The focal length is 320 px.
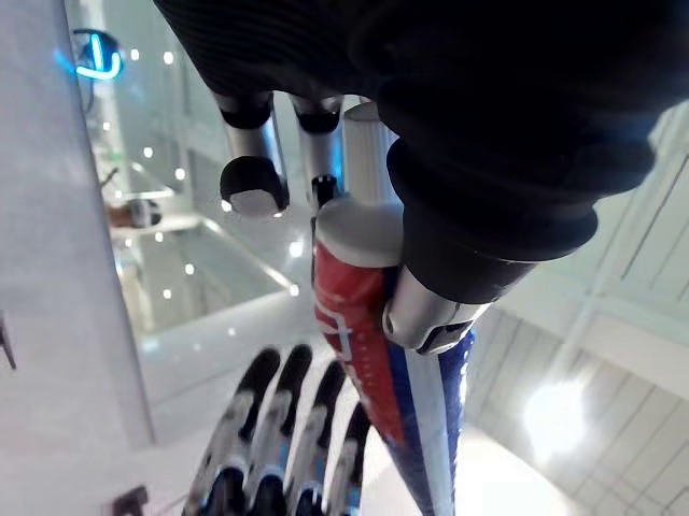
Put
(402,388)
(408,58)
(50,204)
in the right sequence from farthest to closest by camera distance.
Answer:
(50,204), (402,388), (408,58)

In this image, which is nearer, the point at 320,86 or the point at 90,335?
the point at 320,86

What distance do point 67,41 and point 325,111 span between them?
2.630ft

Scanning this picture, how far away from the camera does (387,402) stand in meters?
0.123

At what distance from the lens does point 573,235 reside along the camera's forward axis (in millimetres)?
61

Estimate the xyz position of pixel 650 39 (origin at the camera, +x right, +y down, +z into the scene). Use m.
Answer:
(0.040, -0.031, 0.043)

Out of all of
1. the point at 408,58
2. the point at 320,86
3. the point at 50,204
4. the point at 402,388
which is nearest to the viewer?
the point at 408,58

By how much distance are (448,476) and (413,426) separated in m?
0.071

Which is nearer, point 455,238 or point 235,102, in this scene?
point 455,238

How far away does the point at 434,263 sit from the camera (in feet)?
0.239

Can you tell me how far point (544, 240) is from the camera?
6.0 centimetres

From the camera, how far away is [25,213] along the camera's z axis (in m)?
0.647

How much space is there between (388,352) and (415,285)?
0.036 meters

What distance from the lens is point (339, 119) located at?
132mm

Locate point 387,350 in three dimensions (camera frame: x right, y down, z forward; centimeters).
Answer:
(1.1, 2.7, 10.7)

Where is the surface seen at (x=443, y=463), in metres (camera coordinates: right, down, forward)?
(0.044, 0.096, 0.161)

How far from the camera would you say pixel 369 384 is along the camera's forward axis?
0.119 metres

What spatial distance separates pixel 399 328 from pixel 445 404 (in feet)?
0.179

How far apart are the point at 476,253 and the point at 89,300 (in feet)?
3.144

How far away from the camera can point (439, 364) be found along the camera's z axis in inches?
4.39

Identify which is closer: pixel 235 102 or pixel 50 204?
pixel 235 102

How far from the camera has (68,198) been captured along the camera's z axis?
0.695 metres

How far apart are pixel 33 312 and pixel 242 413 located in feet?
2.748
